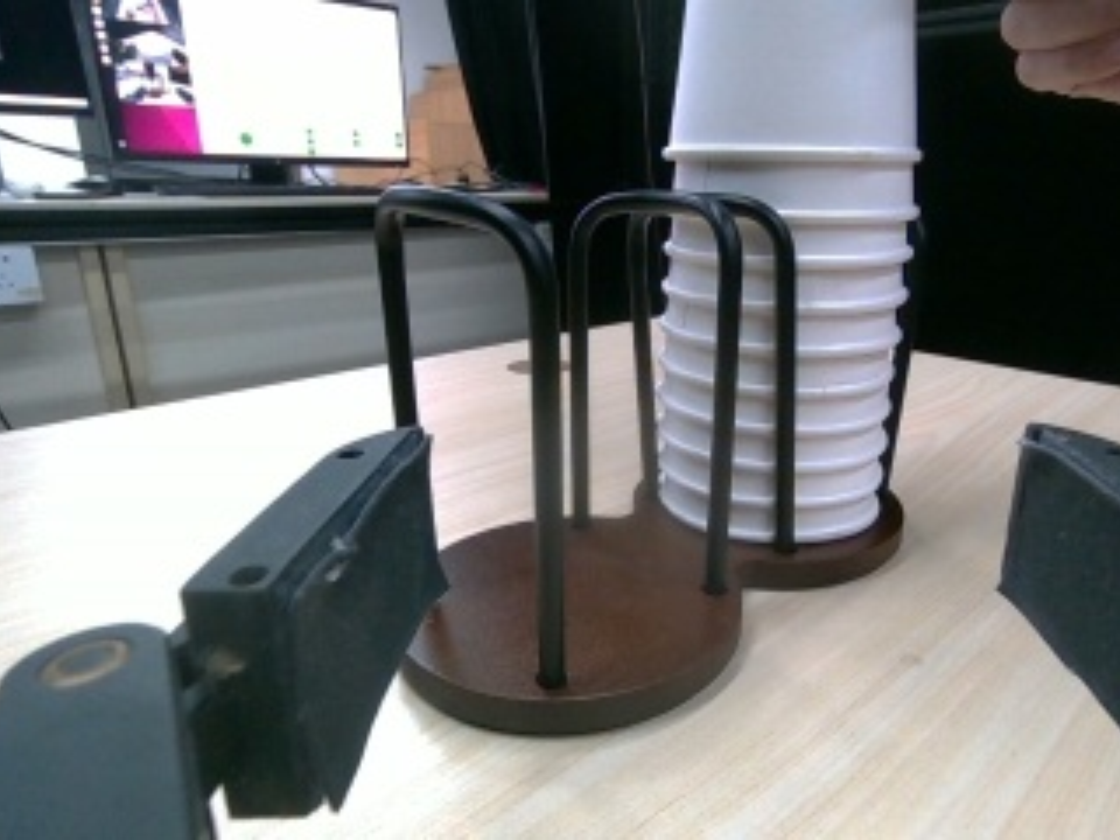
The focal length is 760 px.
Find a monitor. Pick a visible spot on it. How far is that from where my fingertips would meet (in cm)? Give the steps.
Where the fingertips would meet: pixel (712, 471), depth ≈ 11.4 cm
Monitor: pixel (253, 82), depth ≈ 158.0 cm
Forward = object depth − fingertip depth = 158.0 − 11.4 = 146.6 cm
Right of the fingertips ≈ -83.7 cm
Down from the fingertips ≈ -71.8 cm
Straight-line distance = √(forward² + right² + down²) = √(146.6² + (-83.7)² + (-71.8)²) = 183.4 cm
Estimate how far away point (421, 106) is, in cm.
208.5
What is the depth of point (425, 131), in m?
2.11
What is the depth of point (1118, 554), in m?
0.08
